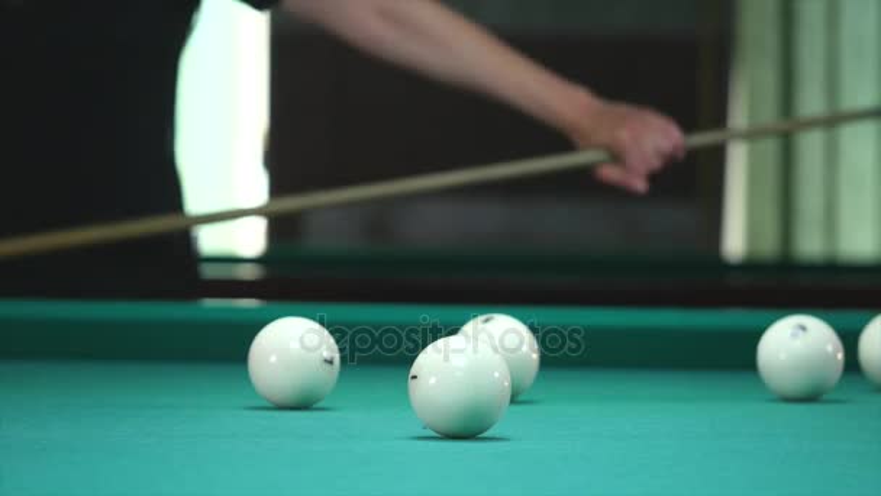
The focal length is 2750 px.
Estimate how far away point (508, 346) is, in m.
5.58
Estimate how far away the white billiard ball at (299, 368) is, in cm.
518.3
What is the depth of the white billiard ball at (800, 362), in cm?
563.3
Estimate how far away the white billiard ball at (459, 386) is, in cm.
444.9
